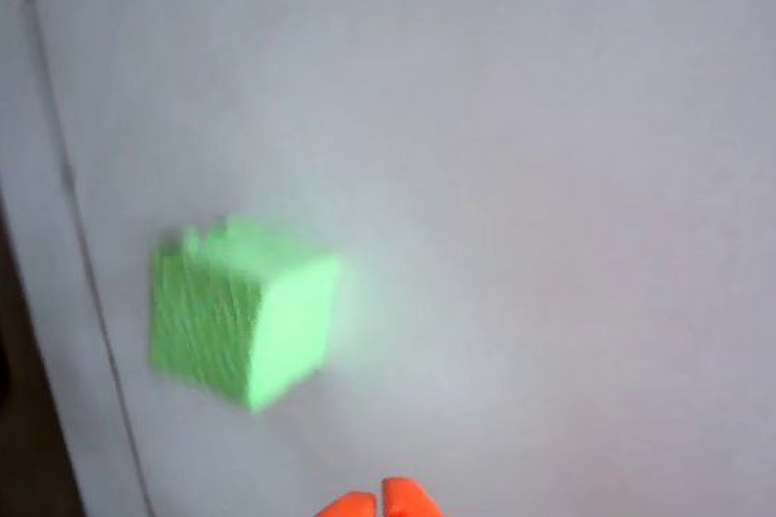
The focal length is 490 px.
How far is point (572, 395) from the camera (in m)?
0.10
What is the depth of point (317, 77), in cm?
10.2
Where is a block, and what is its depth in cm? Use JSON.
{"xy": [241, 310], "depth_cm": 9.5}
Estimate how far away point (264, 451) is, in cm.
16.0
